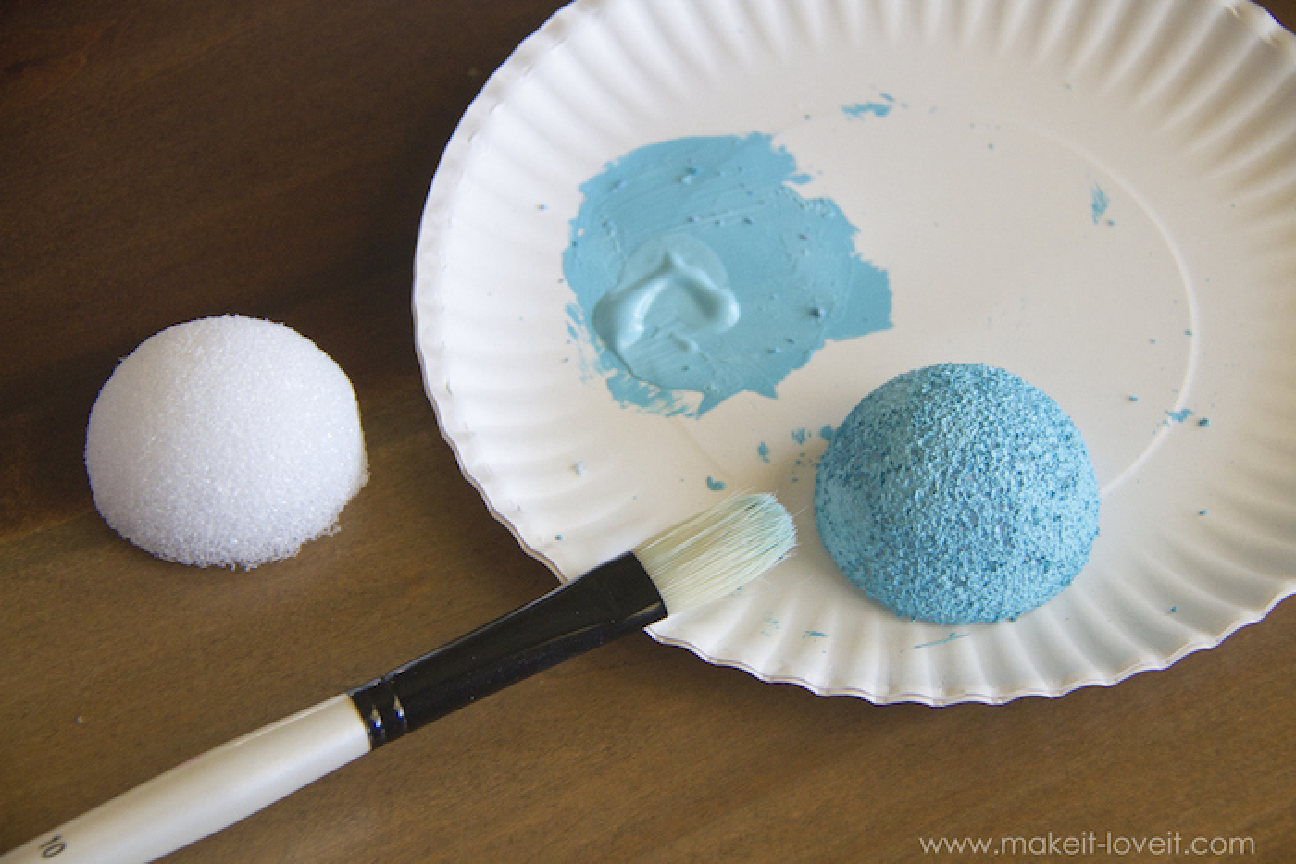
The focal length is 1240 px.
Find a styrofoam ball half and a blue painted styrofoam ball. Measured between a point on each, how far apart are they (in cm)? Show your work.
Styrofoam ball half: at (226, 444), depth ≈ 27.1 cm
Blue painted styrofoam ball: at (959, 494), depth ≈ 26.4 cm
Difference in the image plane ≈ 16.0 cm
Depth difference = 27.1 - 26.4 = 0.7 cm
Total distance = √(difference in the image plane² + depth difference²) = √(16.0² + 0.7²) = 16.0 cm
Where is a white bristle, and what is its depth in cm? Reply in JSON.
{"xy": [717, 550], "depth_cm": 26.2}
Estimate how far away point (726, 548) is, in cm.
26.2
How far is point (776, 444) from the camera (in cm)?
30.9
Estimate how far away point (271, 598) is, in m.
0.28
